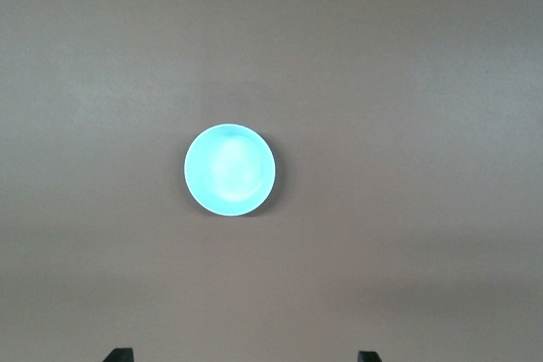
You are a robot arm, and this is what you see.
> What vertical jog, in the gripper's own frame, puts the fingertips in line with the light blue bowl at (228, 163)?
95mm up in the tool frame.
> Looking at the image, how far left or right of the fingertips is the light blue bowl at (228, 163)?
For the light blue bowl at (228, 163): 50mm to the left.
> From the tips of the fingers, how far forward along the approach axis is the light blue bowl at (228, 163)?
Looks like 389mm.
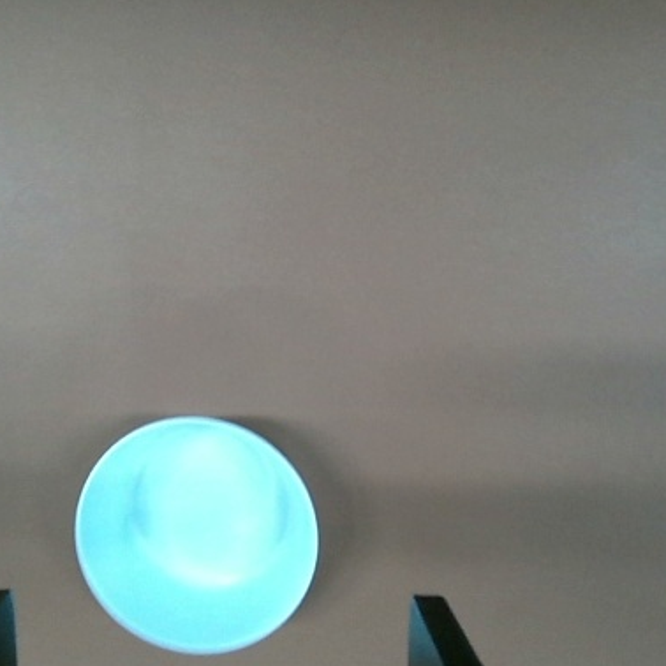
> Looking at the image, how far left or right of the fingertips is the light blue bowl at (194, 518)?
For the light blue bowl at (194, 518): 25mm to the left.
> From the tips of the fingers, how far forward along the approach axis is the light blue bowl at (194, 518)?
Looks like 202mm.
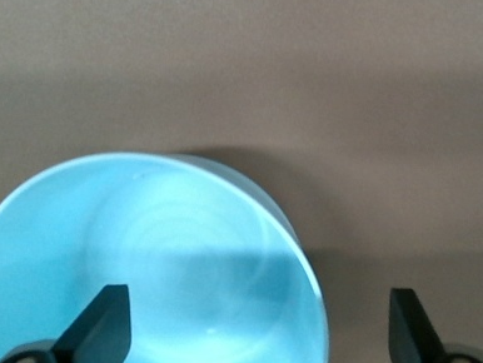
> Looking at the image, how far left or right of the fingertips is the light blue bowl at (230, 336)?
For the light blue bowl at (230, 336): 15mm to the left.
> From the tips of the fingers, how far forward along the approach axis is the light blue bowl at (230, 336)?
Looks like 27mm.
